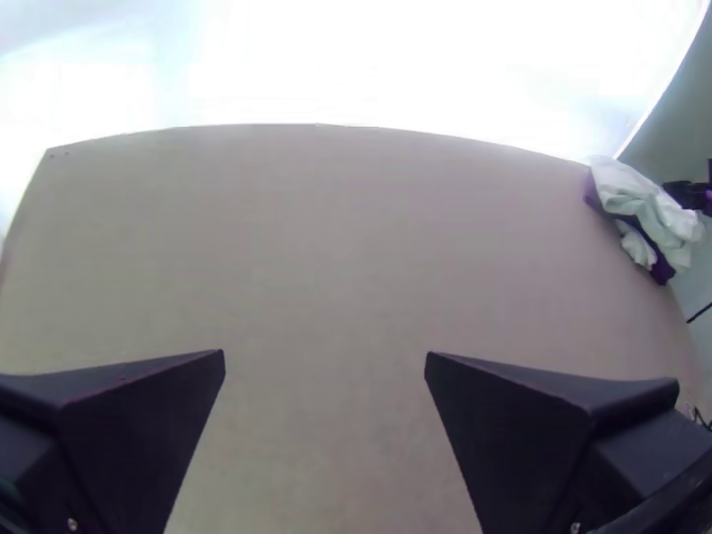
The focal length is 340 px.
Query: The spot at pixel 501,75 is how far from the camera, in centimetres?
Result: 60 centimetres from the camera.
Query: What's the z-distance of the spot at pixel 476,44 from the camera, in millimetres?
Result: The camera is 538 millimetres from the spot at pixel 476,44.
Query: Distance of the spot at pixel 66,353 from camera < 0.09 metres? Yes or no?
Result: no
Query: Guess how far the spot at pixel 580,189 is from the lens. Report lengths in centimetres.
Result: 61 centimetres, roughly.
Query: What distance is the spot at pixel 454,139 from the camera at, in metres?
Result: 0.55 metres.
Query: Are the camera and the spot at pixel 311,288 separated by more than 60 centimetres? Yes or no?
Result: no
